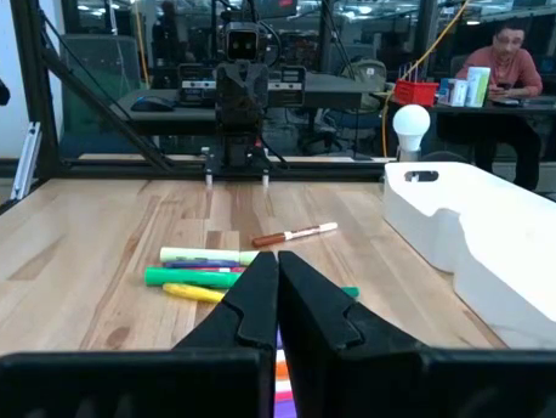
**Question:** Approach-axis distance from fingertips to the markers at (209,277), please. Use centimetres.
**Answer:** 26.3

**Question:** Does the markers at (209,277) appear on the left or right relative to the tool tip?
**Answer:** left

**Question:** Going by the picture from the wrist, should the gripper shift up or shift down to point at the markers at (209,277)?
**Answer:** down

